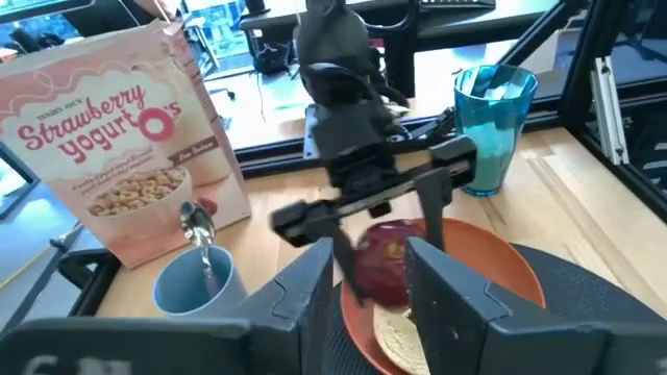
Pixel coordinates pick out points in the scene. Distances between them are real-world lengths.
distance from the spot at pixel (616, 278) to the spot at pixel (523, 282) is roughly 10.6 cm
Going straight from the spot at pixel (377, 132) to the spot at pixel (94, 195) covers 36.3 cm.
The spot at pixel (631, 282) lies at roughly 34.5 cm from the camera.
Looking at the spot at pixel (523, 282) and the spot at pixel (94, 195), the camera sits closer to the spot at pixel (523, 282).
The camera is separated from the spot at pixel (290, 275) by 7.7 cm.
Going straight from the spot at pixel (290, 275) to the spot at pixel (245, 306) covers 1.5 cm.
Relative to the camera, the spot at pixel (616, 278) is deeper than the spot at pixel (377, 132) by 10.2 cm.
